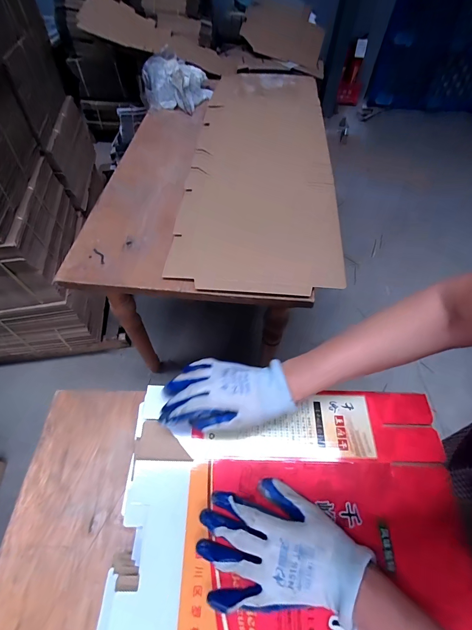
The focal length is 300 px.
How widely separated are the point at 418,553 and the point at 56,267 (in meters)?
1.195

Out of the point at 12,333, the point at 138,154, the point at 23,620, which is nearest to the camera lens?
the point at 23,620

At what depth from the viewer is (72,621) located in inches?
14.61

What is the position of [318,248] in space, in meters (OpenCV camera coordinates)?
(0.247, -0.201, 0.889)

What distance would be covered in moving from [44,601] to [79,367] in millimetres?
1027

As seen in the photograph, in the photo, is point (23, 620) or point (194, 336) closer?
point (23, 620)

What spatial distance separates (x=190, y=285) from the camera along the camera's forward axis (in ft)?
2.182

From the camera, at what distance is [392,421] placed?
16.82 inches

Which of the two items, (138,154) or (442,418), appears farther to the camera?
(442,418)

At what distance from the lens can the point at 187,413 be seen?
355mm

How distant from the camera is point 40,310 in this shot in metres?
1.092

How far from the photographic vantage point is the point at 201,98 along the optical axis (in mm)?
1122

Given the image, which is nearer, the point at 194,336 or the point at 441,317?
the point at 441,317

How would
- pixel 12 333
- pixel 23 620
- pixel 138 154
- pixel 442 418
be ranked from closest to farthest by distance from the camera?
1. pixel 23 620
2. pixel 138 154
3. pixel 12 333
4. pixel 442 418

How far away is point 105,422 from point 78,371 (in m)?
0.914

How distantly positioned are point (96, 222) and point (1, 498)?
43.13 inches

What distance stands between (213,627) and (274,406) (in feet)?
0.785

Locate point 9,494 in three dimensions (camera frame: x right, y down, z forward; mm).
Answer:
(-848, 671, 1110)

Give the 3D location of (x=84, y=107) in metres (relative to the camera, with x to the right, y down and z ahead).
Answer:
(-1.034, -1.410, 2.017)

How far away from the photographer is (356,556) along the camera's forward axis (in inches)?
12.19

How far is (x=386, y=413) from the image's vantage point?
43.2 cm

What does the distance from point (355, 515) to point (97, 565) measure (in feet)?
1.151

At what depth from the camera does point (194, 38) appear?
1789 millimetres
